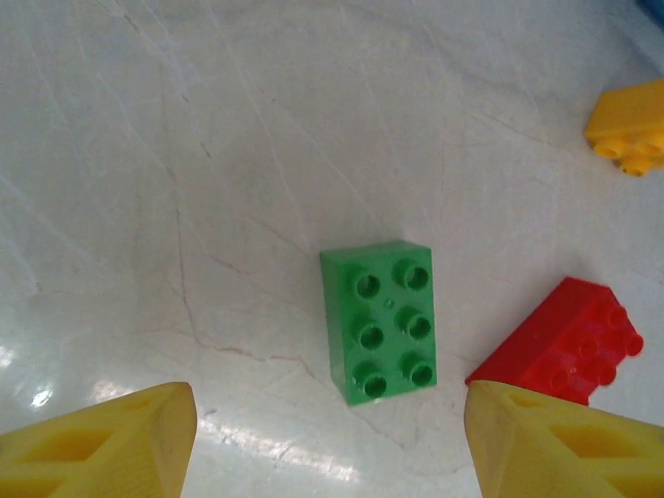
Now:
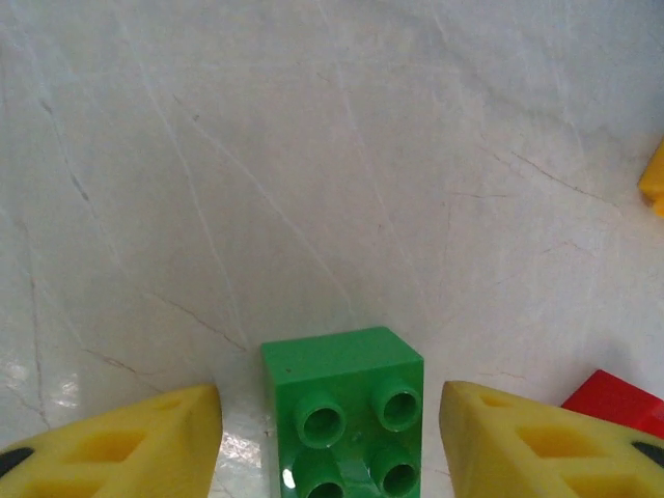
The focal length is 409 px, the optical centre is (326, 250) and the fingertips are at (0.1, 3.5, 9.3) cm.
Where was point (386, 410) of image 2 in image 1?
[408, 279]
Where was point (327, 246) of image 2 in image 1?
[360, 183]
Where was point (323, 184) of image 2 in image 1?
[355, 141]
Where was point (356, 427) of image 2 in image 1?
[389, 294]
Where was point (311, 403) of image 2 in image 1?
[360, 274]
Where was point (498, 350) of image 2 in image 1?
[488, 260]
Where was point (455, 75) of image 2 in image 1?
[440, 62]
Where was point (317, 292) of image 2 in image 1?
[356, 215]
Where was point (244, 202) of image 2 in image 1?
[305, 155]
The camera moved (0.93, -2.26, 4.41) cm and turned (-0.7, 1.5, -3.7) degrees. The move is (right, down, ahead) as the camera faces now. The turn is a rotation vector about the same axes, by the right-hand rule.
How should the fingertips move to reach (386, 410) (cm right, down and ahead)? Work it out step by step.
In image 1: (408, 279)
Lens distortion: small
Corrected for the turn = (408, 279) rotated by (0.7, -1.5, 3.7) degrees = (395, 279)
Parallax in y = 279 − 410 = -131 px
Pixels from centre = 279 − 250 = 29 px
Depth = (focal length × move down − pixels from centre × move ahead) ÷ parallax = (409 × (-2.26) − 29 × 4.41) ÷ (-131) = (-924.34 − 127.89) ÷ (-131) = -1052.23 ÷ (-131) = 8.0 cm
Right of the camera = (x − centre x) × depth ÷ focal length = (386 − 326) × 8.0 ÷ 409 = 1.2 cm
Down from the camera = (y − centre y) × depth ÷ focal length = (410 − 250) × 8.0 ÷ 409 = 3.1 cm
From the fingertips = (right, down, depth) − fingertips = (1.2, 3.1, 8.0) − (0.1, 3.5, 9.3) = (1.1, -0.4, -1.3) cm
Between the fingers? yes
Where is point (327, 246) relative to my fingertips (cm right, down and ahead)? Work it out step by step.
In image 1: (360, 183)
Lens distortion: small
Corrected for the turn = (360, 183) rotated by (0.7, -1.5, 3.7) degrees = (354, 180)
Parallax in y = 180 − 246 = -66 px
Pixels from centre = 180 − 250 = -70 px
Depth = (focal length × move down − pixels from centre × move ahead) ÷ parallax = (409 × (-2.26) − (-70) × 4.41) ÷ (-66) = (-924.34 − (-308.7)) ÷ (-66) = -615.64 ÷ (-66) = 9.3 cm
Right of the camera = (x − centre x) × depth ÷ focal length = (327 − 326) × 9.3 ÷ 409 = 0.0 cm
Down from the camera = (y − centre y) × depth ÷ focal length = (246 − 250) × 9.3 ÷ 409 = -0.1 cm
From the fingertips = (right, down, depth) − fingertips = (0.0, -0.1, 9.3) − (0.1, 3.5, 9.3) = (-0.1, -3.6, 0.0) cm
Between the fingers? no
